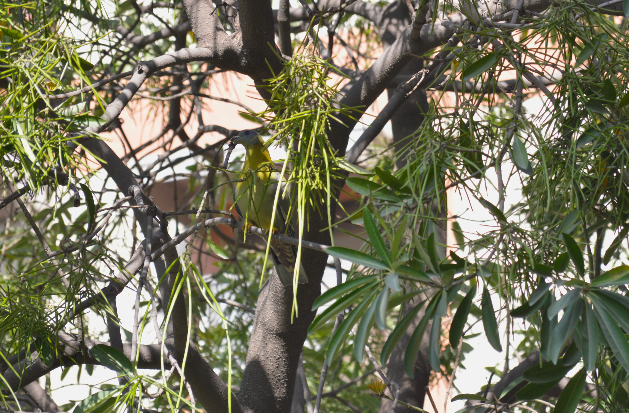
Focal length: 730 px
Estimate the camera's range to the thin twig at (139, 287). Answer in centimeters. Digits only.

131

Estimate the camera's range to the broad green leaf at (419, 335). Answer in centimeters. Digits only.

135

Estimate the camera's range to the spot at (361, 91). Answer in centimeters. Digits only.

201

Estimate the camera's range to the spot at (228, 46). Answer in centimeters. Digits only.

193

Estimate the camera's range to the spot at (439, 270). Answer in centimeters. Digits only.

127

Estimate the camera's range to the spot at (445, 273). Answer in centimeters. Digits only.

128

